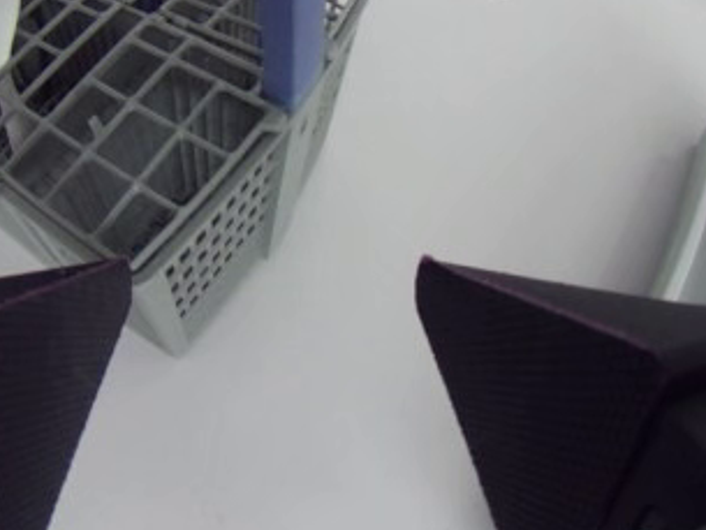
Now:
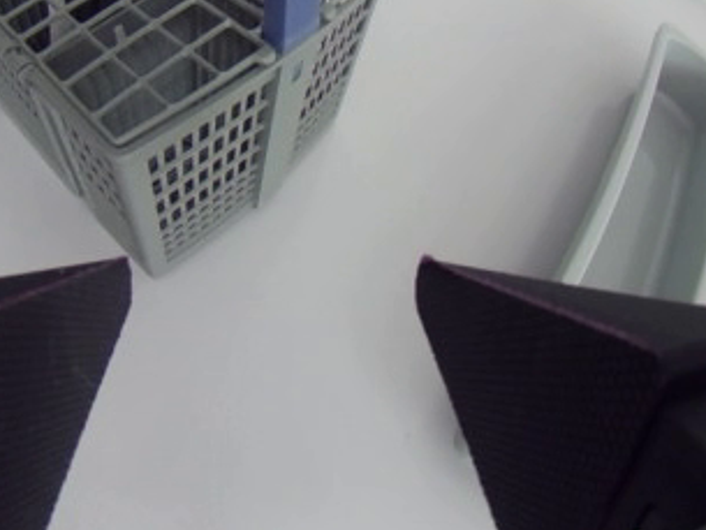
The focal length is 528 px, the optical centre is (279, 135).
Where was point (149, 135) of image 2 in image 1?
[163, 252]
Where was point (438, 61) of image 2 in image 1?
[496, 110]
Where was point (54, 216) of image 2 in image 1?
hidden
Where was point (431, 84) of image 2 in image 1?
[489, 137]
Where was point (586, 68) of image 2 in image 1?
[648, 117]
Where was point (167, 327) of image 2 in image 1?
[189, 412]
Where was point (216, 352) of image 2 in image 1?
[241, 442]
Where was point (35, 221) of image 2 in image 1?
hidden
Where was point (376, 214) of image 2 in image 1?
hidden
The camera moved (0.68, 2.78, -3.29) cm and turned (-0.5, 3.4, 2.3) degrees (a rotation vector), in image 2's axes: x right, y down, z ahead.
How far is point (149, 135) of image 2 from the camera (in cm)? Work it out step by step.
Match in image 1: (163, 252)
Lens distortion: small
Corrected for the turn = (163, 252) rotated by (0.5, -3.4, -2.3) degrees = (135, 254)
Shift in y = 254 - 135 = 119 px
Pixels from centre = 254 - 135 = 119 px
Depth = (focal length · move down - pixels from centre · move ahead) / shift = (528 · 2.78 - 119 · (-3.29)) / 119 = (1467.84 - (-391.51)) / 119 = 1859.35 / 119 = 15.6 cm
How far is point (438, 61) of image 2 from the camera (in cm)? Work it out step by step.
Match in image 1: (496, 110)
Lens distortion: too large to triangulate
Estimated depth ≈ 35.2 cm
